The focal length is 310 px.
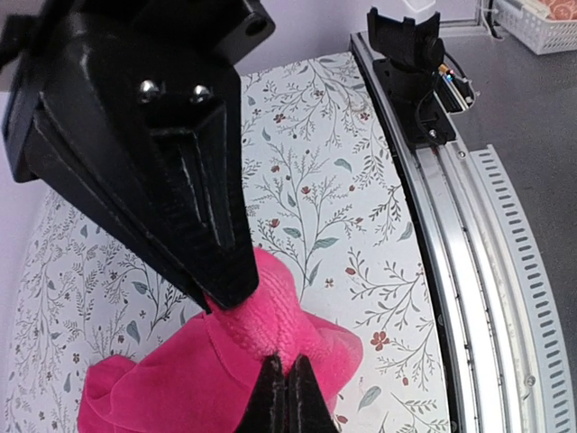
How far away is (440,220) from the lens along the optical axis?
31.4 cm

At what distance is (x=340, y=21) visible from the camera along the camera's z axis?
1.596 feet

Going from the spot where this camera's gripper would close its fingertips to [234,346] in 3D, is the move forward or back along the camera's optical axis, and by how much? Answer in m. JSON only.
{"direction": "forward", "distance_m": 0.199}

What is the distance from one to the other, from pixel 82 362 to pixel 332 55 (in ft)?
2.121

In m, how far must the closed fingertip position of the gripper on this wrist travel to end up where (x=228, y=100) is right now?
0.090

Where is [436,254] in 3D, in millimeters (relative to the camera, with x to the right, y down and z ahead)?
(159, 45, 297)

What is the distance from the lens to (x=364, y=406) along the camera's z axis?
0.245 metres

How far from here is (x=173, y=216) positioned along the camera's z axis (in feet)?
0.229

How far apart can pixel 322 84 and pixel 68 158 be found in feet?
1.533

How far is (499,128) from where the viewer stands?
0.347 m

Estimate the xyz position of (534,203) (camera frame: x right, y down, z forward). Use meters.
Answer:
(0.298, -0.011, 0.287)

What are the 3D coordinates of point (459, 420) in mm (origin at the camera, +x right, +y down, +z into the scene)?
(164, 197, 213)

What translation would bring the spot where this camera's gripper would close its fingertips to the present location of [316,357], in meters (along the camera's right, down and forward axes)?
(0.010, -0.002, 0.003)

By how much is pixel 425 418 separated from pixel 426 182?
0.258 metres

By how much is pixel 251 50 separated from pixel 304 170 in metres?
0.298

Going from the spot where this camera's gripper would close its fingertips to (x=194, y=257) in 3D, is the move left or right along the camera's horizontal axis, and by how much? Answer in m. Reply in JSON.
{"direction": "left", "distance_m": 0.023}

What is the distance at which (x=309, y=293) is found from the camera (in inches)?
12.44

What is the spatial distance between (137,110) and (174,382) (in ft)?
1.045

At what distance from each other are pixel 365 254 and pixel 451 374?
15.7 centimetres

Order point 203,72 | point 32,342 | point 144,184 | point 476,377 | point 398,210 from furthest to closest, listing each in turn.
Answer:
point 32,342 → point 398,210 → point 476,377 → point 203,72 → point 144,184

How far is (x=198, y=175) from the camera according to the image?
0.096 meters

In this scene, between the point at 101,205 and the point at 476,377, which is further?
the point at 476,377

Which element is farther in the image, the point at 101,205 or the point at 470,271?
the point at 470,271

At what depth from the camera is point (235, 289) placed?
0.274 ft

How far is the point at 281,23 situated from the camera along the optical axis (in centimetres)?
48.0

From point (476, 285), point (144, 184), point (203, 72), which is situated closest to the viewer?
point (144, 184)

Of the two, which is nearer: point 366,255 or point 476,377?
point 476,377
